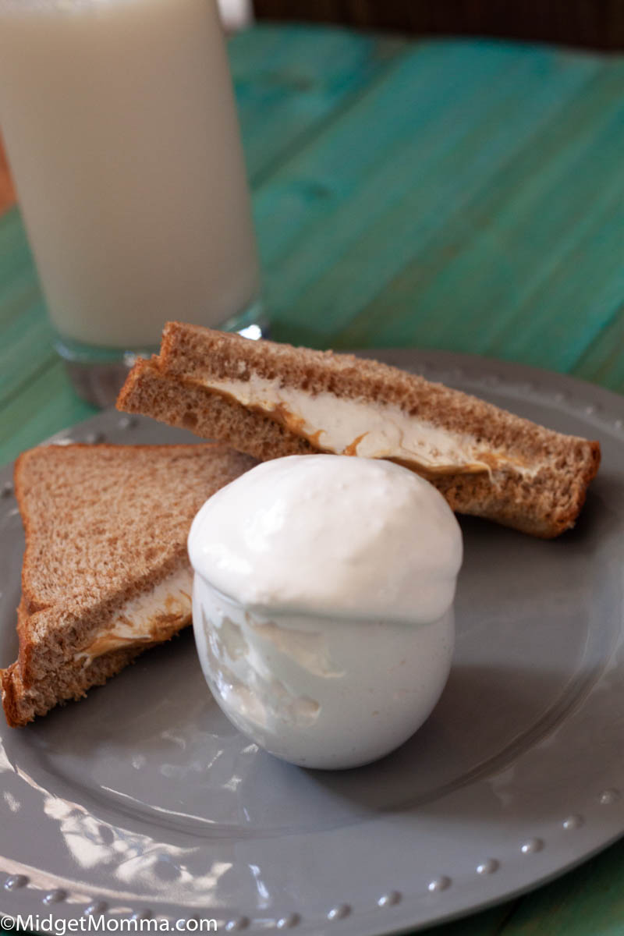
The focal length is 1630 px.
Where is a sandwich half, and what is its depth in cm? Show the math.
Position in the image: (364, 423)
Edge pixels: (140, 359), (589, 483)
Size in pixels = sqrt((589 - 140)**2 + (483 - 359)**2) = 466 px
Real size ~ 13.5 cm
Distance = focal length * real size / size in pixels = 1630 * 13.5 / 466 = 47.2 cm
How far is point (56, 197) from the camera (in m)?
0.506
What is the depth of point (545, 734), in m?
0.401
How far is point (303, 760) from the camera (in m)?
0.398
